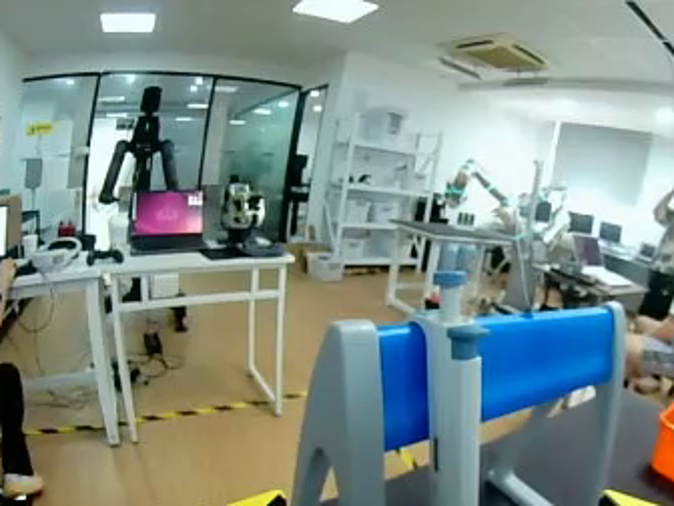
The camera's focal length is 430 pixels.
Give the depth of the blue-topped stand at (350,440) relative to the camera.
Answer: Close to 20.0 centimeters.
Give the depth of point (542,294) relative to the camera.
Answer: Close to 265.8 centimeters.
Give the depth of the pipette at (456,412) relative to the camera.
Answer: Close to 20.4 centimeters.
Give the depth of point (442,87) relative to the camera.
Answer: Close to 506.7 centimeters.
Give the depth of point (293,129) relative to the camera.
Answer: Close to 582.2 centimeters.
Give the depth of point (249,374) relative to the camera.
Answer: Close to 226.4 centimeters.
